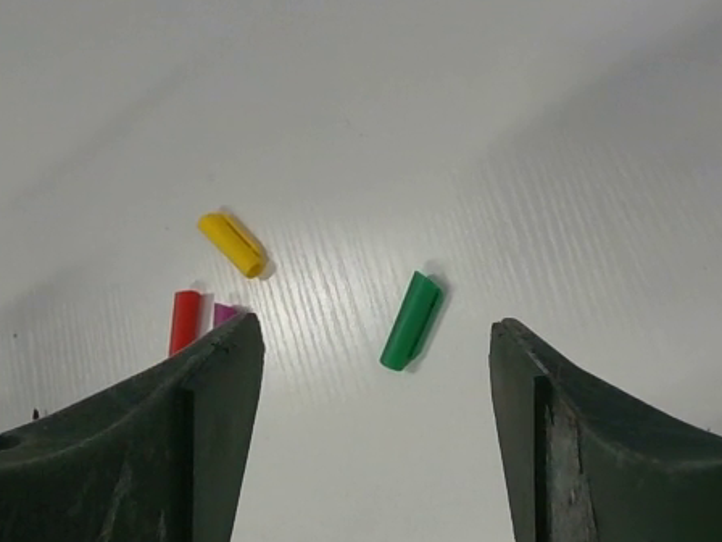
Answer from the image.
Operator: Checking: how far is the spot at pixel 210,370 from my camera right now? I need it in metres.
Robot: 0.107 metres.
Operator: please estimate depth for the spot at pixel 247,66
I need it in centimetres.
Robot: 33.3 centimetres.
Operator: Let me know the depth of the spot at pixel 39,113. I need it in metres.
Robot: 0.406 metres.
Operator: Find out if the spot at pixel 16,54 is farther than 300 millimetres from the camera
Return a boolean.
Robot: True
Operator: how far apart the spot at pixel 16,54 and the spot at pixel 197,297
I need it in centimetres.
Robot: 23.5 centimetres.
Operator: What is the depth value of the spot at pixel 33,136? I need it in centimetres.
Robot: 40.6 centimetres.
